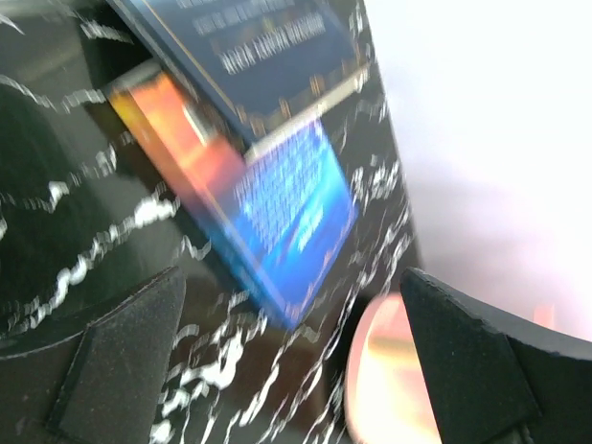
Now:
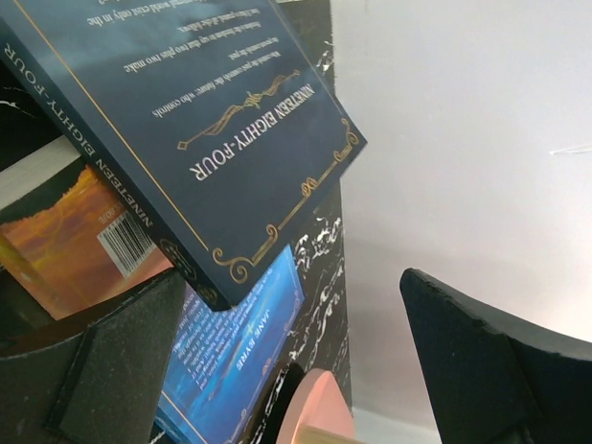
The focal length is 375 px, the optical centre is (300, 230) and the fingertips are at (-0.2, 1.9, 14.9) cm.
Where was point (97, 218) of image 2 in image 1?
[182, 100]
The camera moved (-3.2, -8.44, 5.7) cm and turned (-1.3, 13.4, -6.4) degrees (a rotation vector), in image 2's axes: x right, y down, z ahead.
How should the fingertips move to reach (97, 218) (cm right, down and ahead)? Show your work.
Match in image 1: (182, 100)
Lens distortion: small
With the camera's turn undone = (182, 100) rotated by (1.3, -13.4, 6.4) degrees = (93, 57)
Parallax in y = 57 - 218 = -161 px
Pixels from centre = 57 - 230 = -173 px
Depth = (focal length · move down - pixels from centre · move ahead) / parallax = (375 · (-8.44) - (-173) · 5.7) / (-161) = (-3165 - (-986.1)) / (-161) = -2178.9 / (-161) = 13.5 cm
Right of the camera = (x - centre x) · depth / focal length = (97 - 300) · 13.5 / 375 = -7.3 cm
Down from the camera = (y - centre y) · depth / focal length = (218 - 230) · 13.5 / 375 = -0.4 cm
From the fingertips = (right, down, depth) - fingertips = (-7.3, -0.4, 13.5) - (-0.2, 1.9, 14.9) = (-7.1, -2.3, -1.4) cm
Would the fingertips close on that exact spot? no
